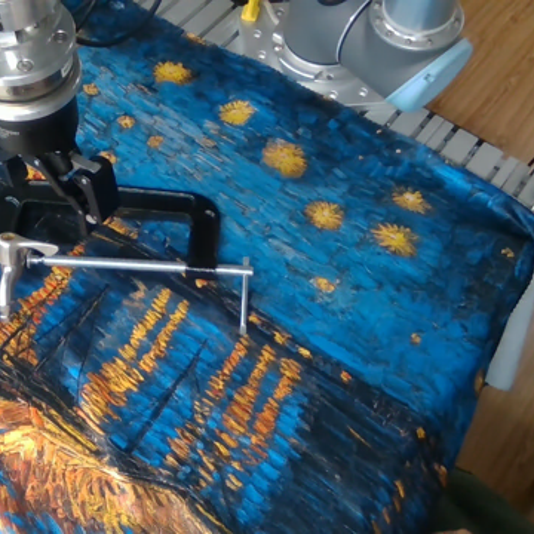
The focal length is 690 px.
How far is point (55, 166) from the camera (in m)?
0.56
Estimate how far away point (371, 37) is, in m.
0.86
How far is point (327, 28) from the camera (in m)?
0.92
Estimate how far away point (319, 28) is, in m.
0.93
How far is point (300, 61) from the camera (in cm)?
99.8
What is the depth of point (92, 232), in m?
0.62
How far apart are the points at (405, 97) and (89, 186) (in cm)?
51.5
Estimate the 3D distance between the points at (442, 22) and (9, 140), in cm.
55.0
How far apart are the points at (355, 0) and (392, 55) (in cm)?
10.2
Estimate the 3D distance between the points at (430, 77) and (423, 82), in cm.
1.0
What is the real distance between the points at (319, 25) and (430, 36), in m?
0.17
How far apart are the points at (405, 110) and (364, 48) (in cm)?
9.7
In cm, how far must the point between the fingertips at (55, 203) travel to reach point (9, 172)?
5.0
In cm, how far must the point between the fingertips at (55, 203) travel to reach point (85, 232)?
5.1
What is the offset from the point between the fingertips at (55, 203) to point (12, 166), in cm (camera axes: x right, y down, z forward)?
-3.7, -3.3, -1.5
